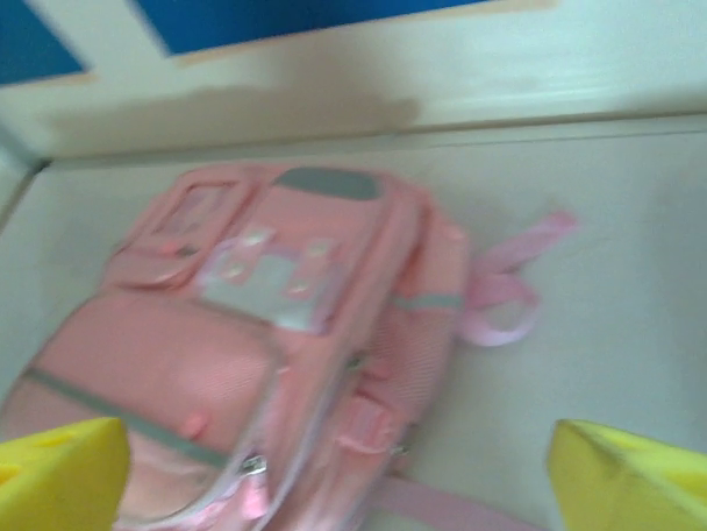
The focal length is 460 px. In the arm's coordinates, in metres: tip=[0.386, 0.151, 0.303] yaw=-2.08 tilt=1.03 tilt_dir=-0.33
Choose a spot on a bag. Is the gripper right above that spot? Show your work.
Bag: at (254, 349)
Spot straight below the gripper: (455, 520)
Offset right in the picture ≈ -0.116 m
Offset up in the picture ≈ 0.103 m
Picture right, in the arm's axes = (cos(yaw), sin(yaw)) = (cos(-2.08), sin(-2.08)) = (-0.487, -0.873)
Picture up, in the arm's axes = (-sin(yaw), cos(yaw)) = (0.873, -0.487)
Move = offset right * picture right + offset up * picture up = -0.116 * (-0.487, -0.873) + 0.103 * (0.873, -0.487) = (0.146, 0.051) m
New position = tip + move = (0.386, 0.151) + (0.146, 0.051) = (0.532, 0.202) m
Distance to move = sqrt(0.146^2 + 0.051^2) = 0.155 m
Lined up (within 0.02 m)? 0.155 >= 0.02, so no
